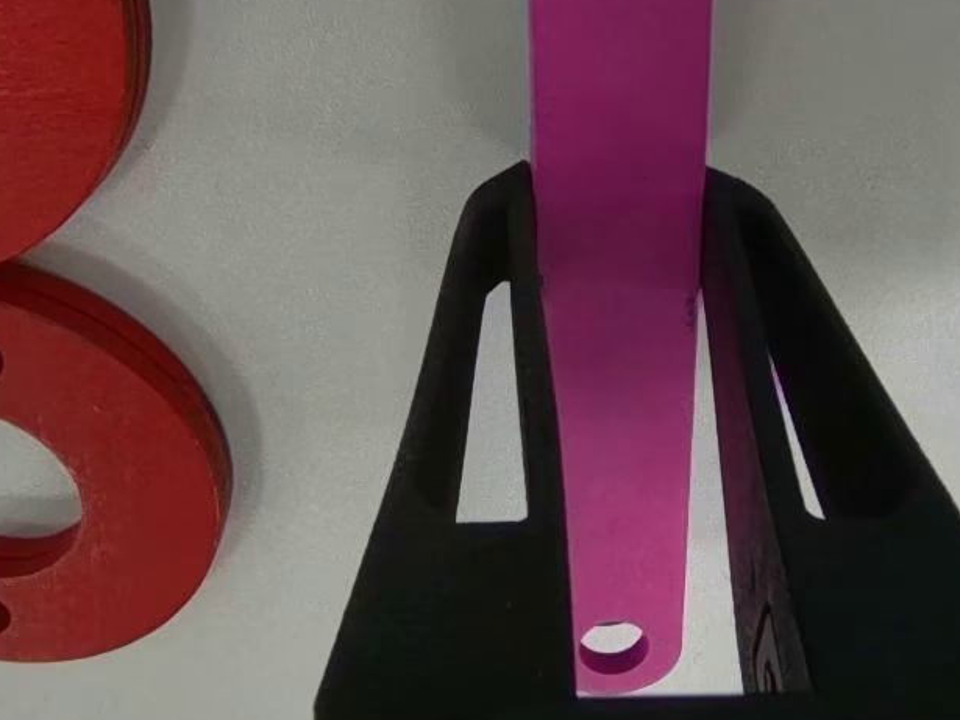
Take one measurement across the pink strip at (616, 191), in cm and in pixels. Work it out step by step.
Actual size ~ 1.8 cm
Edges: (534, 191), (701, 191)
Size in the image = 701 - 534 = 167 px
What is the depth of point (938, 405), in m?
0.150
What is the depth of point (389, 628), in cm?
7.1
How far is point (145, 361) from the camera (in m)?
0.138
